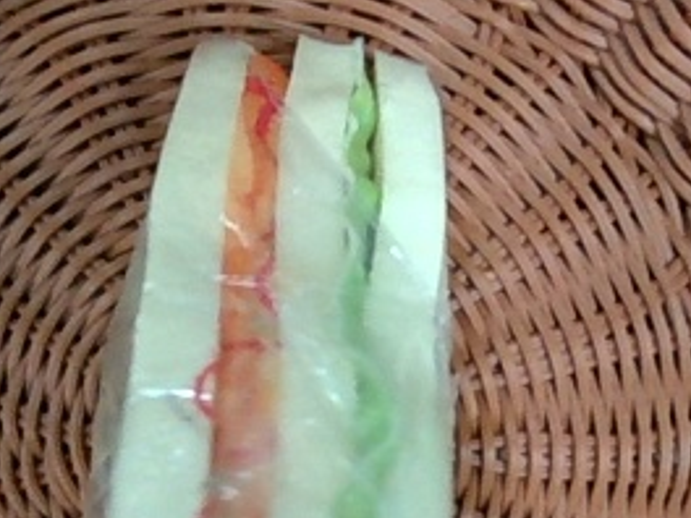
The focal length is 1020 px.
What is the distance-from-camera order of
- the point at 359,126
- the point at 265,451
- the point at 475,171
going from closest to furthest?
the point at 265,451, the point at 359,126, the point at 475,171

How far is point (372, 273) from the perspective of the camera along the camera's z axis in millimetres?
157

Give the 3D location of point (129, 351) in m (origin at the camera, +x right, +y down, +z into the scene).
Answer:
(-0.031, 0.013, 0.145)

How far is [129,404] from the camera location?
0.453 feet

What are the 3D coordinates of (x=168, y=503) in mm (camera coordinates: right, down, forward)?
(-23, 32, 131)

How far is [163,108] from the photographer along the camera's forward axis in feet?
0.735

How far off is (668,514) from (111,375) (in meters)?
0.126

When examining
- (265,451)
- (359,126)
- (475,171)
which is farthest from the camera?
(475,171)

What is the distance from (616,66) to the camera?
212 millimetres

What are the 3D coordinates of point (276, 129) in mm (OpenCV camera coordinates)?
(-11, -21, 168)

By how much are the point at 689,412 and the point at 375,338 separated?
0.334 feet

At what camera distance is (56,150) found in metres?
0.225

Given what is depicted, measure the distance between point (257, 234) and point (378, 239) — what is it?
0.020 m

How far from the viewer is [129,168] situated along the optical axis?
0.225 m

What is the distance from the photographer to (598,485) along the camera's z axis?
0.721ft

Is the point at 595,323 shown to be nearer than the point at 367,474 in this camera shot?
No

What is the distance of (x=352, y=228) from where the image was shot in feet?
0.525

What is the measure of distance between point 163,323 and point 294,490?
0.101ft

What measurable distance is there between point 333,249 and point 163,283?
1.03 inches

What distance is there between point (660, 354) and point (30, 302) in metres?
0.140

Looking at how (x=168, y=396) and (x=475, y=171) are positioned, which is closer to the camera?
(x=168, y=396)

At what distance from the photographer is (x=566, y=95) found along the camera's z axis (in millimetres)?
219
